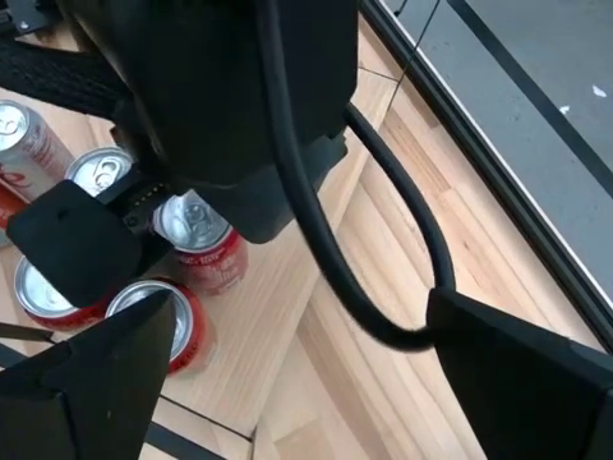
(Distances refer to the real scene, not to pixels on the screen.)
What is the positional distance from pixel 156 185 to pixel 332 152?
9.0cm

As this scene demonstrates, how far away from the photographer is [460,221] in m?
0.48

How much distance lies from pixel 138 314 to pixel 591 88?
79.73 inches

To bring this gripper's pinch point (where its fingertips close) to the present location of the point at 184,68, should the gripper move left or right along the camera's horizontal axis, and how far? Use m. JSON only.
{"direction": "left", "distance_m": 0.029}

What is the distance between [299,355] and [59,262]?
0.937 feet

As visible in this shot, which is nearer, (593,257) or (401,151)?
(401,151)

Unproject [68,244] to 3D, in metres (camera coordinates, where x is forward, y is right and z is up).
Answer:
(0.171, -0.103, -0.006)

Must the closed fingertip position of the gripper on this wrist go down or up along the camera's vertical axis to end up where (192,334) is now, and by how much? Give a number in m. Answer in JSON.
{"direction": "down", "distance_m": 0.045}

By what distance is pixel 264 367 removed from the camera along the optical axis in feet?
1.19

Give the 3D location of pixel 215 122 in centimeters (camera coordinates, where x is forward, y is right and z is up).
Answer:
(10.8, -2.4, 2.9)

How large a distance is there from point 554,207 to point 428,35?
813 millimetres

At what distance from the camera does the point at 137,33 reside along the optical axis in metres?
0.09

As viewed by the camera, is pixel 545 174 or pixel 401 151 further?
pixel 545 174

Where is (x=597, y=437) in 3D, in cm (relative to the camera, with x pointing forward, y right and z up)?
(6.3, 4.2, -3.0)

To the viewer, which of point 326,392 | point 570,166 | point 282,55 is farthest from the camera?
point 570,166

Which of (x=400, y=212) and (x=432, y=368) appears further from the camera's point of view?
(x=400, y=212)

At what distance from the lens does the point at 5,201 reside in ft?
1.24

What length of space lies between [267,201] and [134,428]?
10.7 centimetres

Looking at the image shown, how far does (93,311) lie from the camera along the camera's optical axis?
0.833 feet

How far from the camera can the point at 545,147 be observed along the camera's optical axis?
156.2 cm

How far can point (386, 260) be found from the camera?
0.46m

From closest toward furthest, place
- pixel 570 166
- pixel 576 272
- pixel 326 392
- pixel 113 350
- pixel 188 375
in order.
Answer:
pixel 113 350, pixel 188 375, pixel 326 392, pixel 576 272, pixel 570 166

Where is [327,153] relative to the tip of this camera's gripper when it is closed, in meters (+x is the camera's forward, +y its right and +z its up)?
(0.067, 0.008, 0.051)

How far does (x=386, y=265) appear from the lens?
1.494 ft

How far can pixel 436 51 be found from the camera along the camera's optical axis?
5.479 feet

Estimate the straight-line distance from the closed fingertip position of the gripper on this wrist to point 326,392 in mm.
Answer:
324

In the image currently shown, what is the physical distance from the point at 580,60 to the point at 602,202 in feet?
2.02
